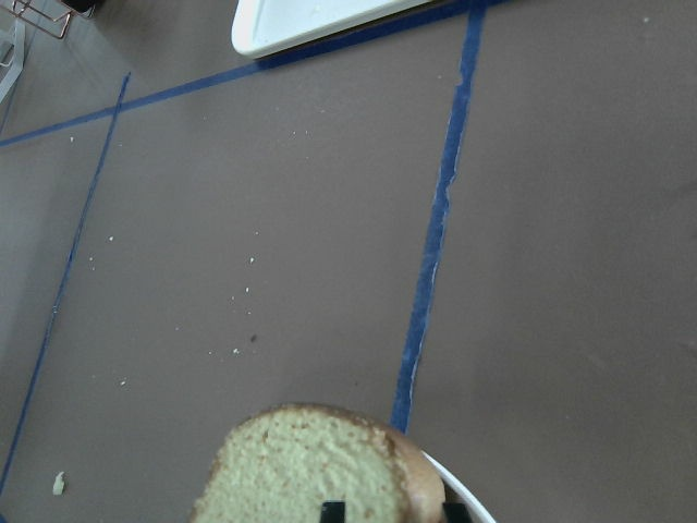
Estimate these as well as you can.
**Question:** Which one is more in the foreground, the spot at pixel x=31, y=488 or the spot at pixel x=12, y=364?
**Answer:** spot at pixel x=31, y=488

**Question:** Am I right that the spot at pixel x=16, y=406 is closer to the camera than the spot at pixel x=386, y=409, or not? Reply YES or NO.
**Answer:** NO

**Question:** Please estimate how far the spot at pixel x=44, y=302 lies from the spot at pixel x=386, y=409. [metres] Roughly is fine. Leave out the unit.
**Answer:** 0.45

**Question:** What's the depth of the spot at pixel x=44, y=302 in this frame in metres? Roughly is fine. Leave out the unit.
**Answer:** 0.54

**Question:** Tell me how far into the scene the spot at pixel x=631, y=112 sits, measured from the camera. [metres] Roughly is fine. Leave out the unit.
**Answer:** 0.20

**Question:** Estimate how far from the lens the spot at pixel x=468, y=393 is. [metres] Roughly is fine. Leave out the unit.
**Answer:** 0.22

